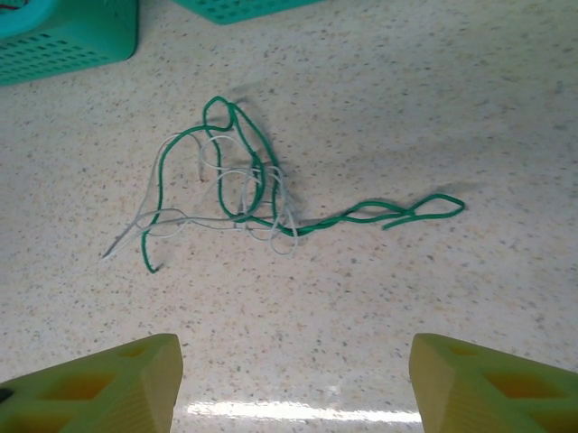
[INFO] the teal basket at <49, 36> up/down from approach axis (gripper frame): 7.9 centimeters up
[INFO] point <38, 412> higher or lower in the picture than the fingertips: lower
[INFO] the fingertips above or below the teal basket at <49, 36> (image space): below
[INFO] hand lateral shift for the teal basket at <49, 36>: 17.3 centimeters left
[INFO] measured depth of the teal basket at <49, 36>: 24.7 centimeters
